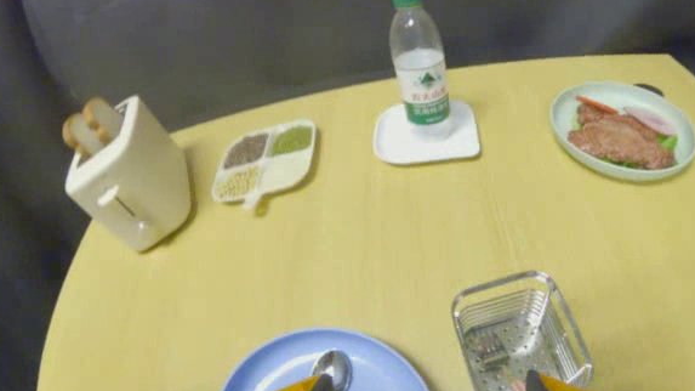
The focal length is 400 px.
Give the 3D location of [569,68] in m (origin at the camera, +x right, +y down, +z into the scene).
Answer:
(0.357, -0.257, 0.563)

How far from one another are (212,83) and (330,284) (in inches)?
22.91

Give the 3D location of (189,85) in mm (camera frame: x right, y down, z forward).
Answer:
(-344, -266, 771)

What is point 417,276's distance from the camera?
0.382 m

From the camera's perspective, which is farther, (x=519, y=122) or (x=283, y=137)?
(x=283, y=137)

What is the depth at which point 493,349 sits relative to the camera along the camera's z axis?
0.956 feet

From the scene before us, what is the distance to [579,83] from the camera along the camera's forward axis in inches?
20.73

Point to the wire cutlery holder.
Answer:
(519, 340)

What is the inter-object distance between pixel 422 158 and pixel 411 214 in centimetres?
9.3

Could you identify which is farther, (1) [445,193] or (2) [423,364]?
(1) [445,193]

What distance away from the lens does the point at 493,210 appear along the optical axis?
1.342ft

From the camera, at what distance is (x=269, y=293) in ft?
1.390

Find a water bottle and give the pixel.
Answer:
[420, 63]

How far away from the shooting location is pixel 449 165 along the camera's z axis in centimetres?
47.7

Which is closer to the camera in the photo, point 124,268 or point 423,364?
point 423,364

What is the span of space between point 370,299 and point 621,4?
70.0 cm

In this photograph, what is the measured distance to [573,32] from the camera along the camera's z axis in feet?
1.902

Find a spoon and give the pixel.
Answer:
[334, 369]

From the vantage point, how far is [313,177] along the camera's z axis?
0.537 meters

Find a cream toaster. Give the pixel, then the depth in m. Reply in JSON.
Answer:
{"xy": [129, 173], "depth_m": 0.457}

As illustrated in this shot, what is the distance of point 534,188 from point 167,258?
0.492 metres
